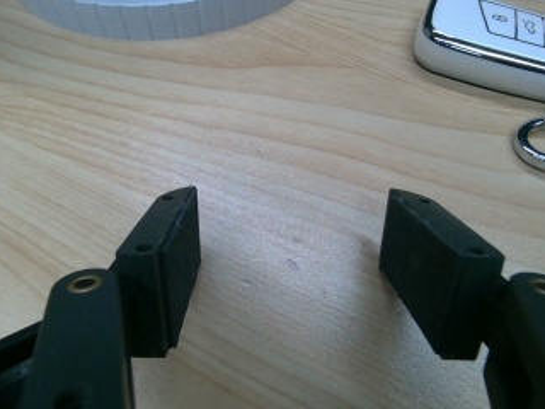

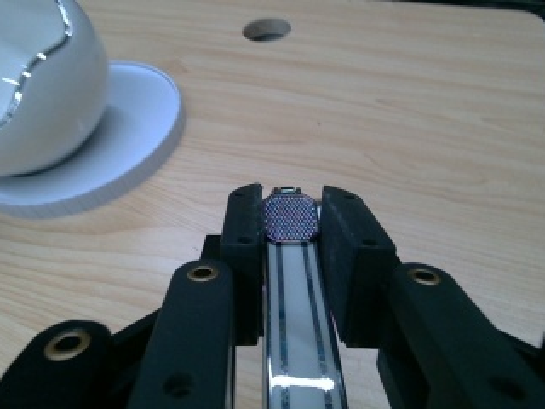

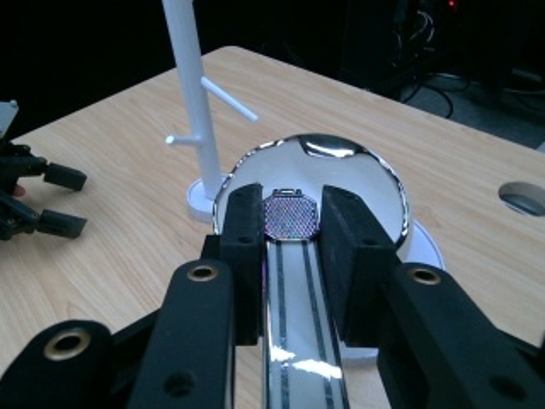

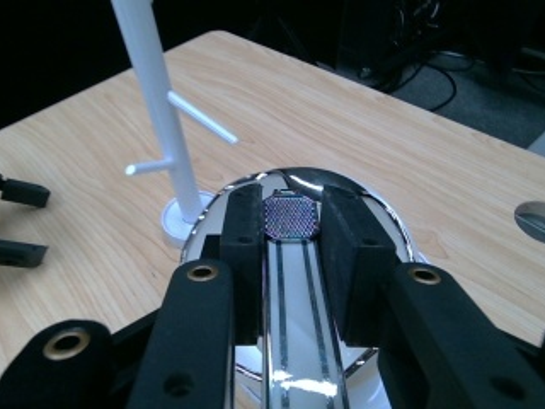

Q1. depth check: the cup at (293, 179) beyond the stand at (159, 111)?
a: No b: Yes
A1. a

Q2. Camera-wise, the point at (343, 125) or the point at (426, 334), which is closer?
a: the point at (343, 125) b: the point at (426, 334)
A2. b

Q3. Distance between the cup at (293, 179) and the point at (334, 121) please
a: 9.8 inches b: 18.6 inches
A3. a

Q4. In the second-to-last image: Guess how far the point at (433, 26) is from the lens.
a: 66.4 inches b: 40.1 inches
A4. a

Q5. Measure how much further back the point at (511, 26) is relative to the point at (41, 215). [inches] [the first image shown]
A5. 1.0 inches.

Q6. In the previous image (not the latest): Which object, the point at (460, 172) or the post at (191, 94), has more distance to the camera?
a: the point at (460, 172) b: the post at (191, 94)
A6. a

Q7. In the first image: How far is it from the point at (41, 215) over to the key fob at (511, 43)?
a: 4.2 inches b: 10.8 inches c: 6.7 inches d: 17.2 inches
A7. c

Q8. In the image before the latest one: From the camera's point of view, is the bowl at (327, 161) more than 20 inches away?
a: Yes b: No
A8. b

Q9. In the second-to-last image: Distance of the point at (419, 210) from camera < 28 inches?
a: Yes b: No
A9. a

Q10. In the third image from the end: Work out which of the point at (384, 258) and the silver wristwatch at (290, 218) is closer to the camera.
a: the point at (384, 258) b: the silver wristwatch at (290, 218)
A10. a

